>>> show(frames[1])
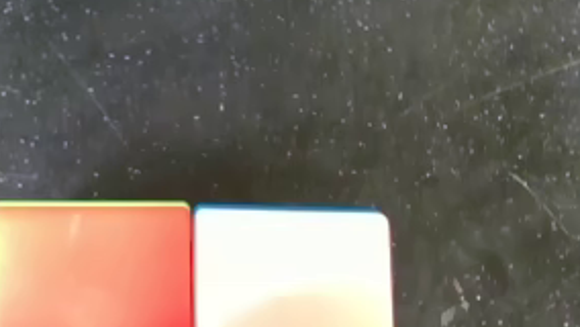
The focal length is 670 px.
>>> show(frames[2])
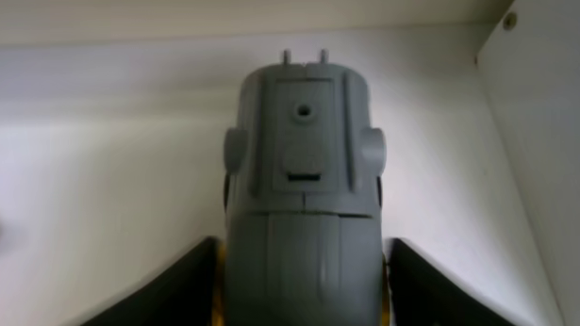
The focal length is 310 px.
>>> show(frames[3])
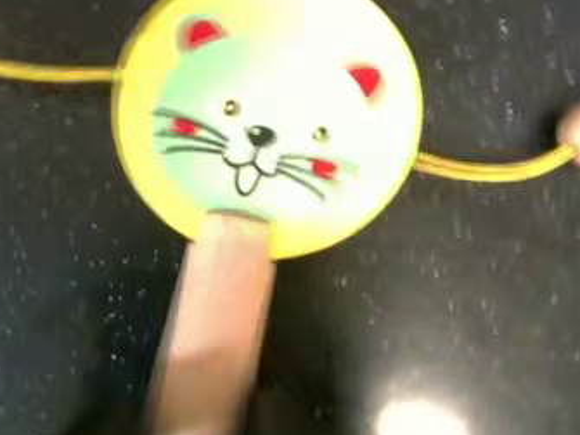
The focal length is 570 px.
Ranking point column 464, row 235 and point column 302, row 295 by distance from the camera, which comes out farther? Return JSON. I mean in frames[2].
{"estimate": "point column 464, row 235"}
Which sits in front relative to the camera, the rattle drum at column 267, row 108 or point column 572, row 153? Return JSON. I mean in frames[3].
{"estimate": "rattle drum at column 267, row 108"}
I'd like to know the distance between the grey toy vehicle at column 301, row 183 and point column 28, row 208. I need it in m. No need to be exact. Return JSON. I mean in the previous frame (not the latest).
{"estimate_m": 0.15}
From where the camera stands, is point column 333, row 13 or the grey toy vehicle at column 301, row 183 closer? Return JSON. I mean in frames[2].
{"estimate": "grey toy vehicle at column 301, row 183"}
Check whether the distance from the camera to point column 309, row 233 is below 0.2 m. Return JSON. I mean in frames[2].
{"estimate": true}
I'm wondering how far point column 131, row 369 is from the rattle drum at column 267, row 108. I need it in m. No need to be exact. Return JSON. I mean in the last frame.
{"estimate_m": 0.05}
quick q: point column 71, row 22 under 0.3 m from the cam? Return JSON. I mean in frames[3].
{"estimate": true}
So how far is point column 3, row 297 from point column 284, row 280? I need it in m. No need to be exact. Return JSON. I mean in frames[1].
{"estimate_m": 0.04}
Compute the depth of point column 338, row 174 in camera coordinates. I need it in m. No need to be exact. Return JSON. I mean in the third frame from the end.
{"estimate_m": 0.14}
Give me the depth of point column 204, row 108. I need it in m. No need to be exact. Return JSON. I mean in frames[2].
{"estimate_m": 0.17}
